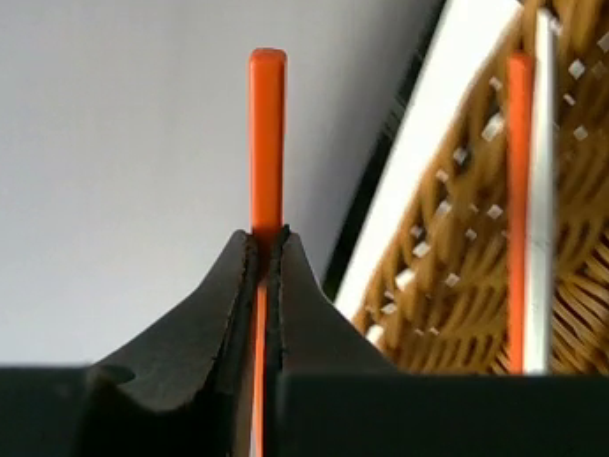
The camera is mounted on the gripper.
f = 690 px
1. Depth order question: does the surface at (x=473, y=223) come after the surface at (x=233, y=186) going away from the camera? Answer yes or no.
No
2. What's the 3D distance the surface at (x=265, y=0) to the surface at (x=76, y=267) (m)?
0.138
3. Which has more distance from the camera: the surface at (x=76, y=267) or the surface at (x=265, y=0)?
surface at (x=76, y=267)
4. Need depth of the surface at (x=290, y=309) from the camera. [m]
0.101
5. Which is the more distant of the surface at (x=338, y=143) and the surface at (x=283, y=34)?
surface at (x=338, y=143)
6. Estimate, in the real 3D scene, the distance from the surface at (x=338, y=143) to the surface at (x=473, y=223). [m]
0.142
